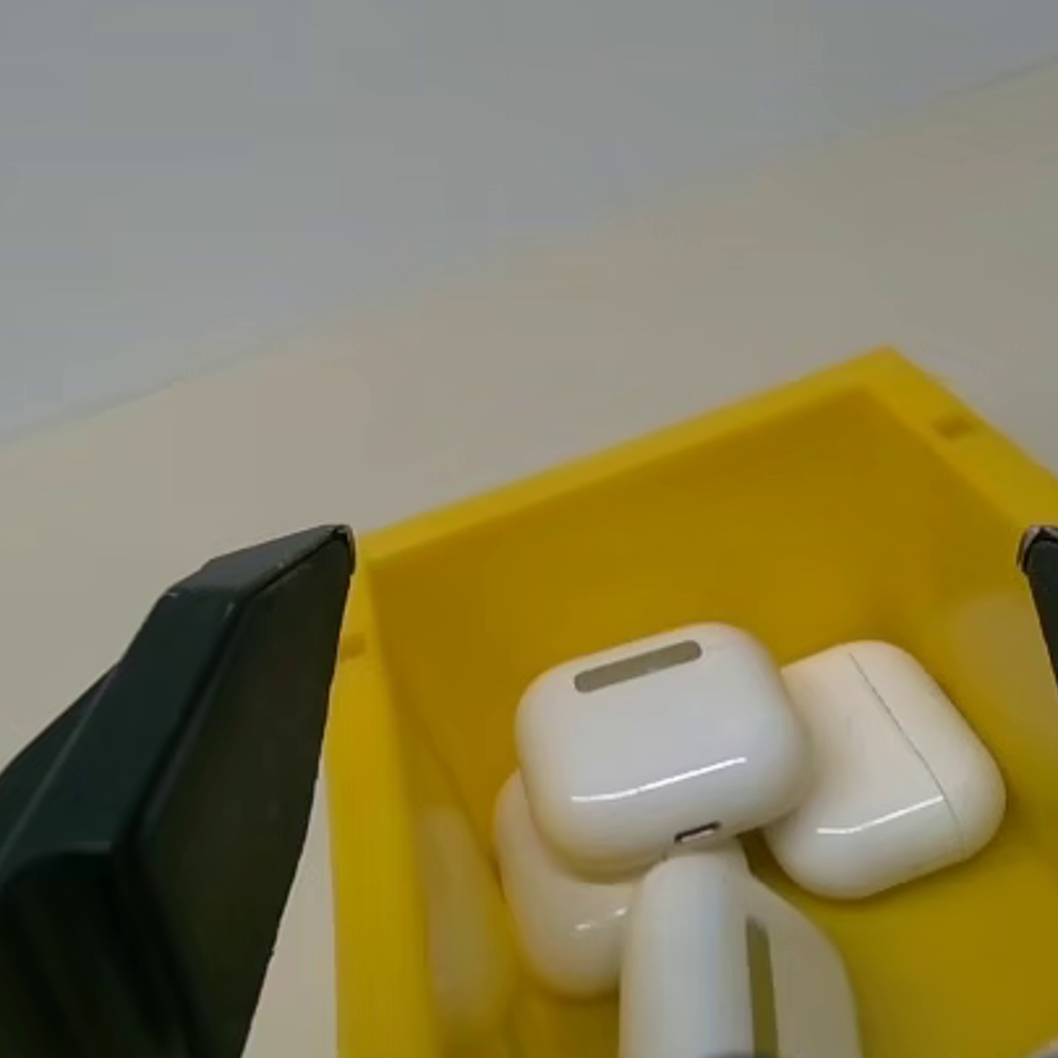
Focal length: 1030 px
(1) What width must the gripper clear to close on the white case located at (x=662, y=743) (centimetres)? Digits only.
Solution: 4.8
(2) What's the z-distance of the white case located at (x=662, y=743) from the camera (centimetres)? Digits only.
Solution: 17.7
